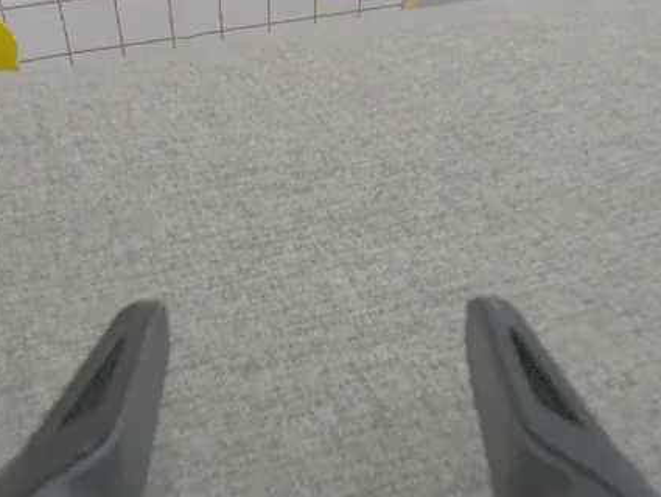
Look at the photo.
1. Which is at a greater distance from the camera, the spot at column 216, row 220 or the spot at column 227, row 415?
The spot at column 216, row 220.
2. How far from the spot at column 542, row 432 is the spot at column 383, row 186?
89 millimetres.
3. Let me know the depth of the spot at column 535, row 363.
94 millimetres.
4. Which has the larger distance to the camera, the spot at column 13, row 232 or the spot at column 542, row 432?
The spot at column 13, row 232.
5. Depth of the spot at column 500, row 172 from the viewer?
168 millimetres.
